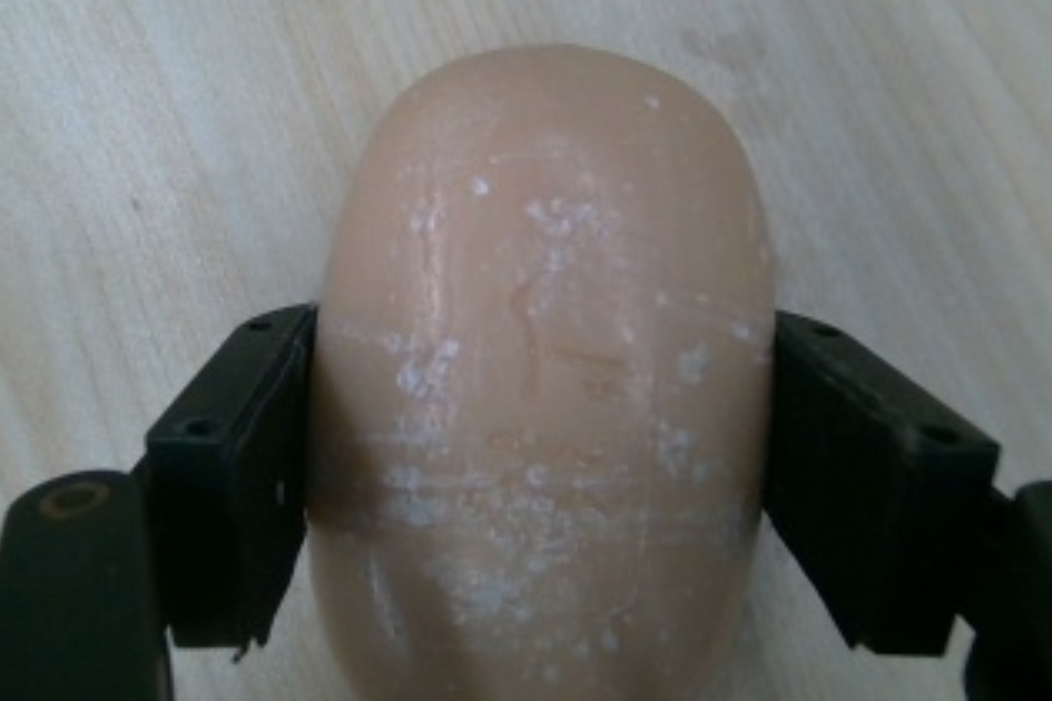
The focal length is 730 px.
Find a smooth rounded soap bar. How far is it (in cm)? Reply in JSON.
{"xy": [542, 358], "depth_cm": 7.3}
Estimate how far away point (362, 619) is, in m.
0.077
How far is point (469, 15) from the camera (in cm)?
11.3
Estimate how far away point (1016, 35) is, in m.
0.113
